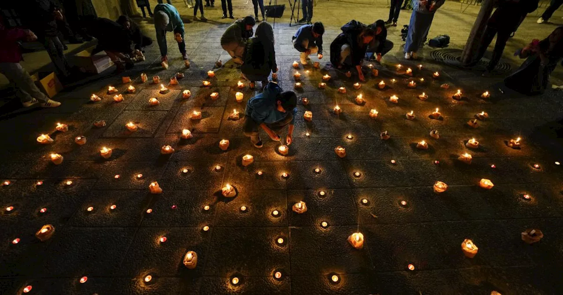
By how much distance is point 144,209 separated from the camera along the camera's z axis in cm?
295

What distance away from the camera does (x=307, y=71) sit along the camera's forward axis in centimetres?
663

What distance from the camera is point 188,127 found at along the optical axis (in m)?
4.38

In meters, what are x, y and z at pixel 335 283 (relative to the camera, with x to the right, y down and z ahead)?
(0.50, 1.26, 2.35)

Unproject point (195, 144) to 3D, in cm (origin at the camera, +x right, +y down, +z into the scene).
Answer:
(-134, -4, 400)

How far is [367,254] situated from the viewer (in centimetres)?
257

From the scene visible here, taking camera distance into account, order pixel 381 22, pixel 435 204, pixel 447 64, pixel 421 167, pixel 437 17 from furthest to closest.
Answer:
1. pixel 437 17
2. pixel 447 64
3. pixel 381 22
4. pixel 421 167
5. pixel 435 204

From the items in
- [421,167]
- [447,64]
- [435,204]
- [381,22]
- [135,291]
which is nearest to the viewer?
[135,291]

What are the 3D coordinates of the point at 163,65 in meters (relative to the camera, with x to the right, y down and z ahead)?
(-3.04, -2.12, 6.58)

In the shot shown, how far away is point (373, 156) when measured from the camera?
381cm

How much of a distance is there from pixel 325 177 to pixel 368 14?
12552mm

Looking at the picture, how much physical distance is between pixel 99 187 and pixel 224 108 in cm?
245

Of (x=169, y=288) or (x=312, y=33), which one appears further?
(x=312, y=33)

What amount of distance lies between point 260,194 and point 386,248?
5.01 ft

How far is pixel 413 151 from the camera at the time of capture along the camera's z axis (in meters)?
3.95

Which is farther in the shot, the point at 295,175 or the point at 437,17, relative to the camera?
the point at 437,17

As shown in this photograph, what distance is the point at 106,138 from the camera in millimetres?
4090

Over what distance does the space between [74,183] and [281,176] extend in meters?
2.66

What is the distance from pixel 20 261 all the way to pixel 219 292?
198 centimetres

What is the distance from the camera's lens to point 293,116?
3.62m

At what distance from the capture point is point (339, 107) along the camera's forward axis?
16.3 feet

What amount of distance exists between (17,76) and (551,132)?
919 cm

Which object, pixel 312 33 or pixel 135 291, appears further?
pixel 312 33
